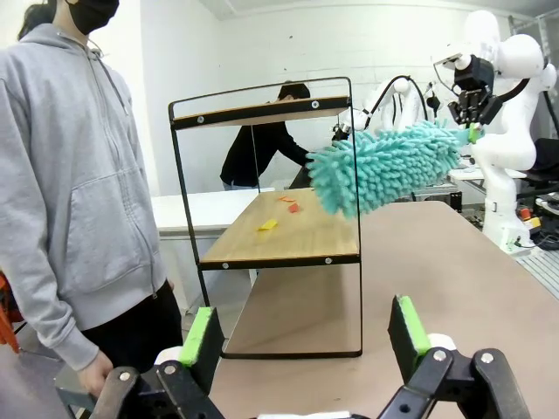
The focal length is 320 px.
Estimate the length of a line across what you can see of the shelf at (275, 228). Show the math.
Physical size ≈ 20.1 cm
Edges: (225, 231), (357, 225)
Apparent size = sqrt((357 - 225)^2 + (231 - 225)^2) = 132 px
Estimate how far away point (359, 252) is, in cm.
36.2
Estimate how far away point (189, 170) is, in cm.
242.9
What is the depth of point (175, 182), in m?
2.161
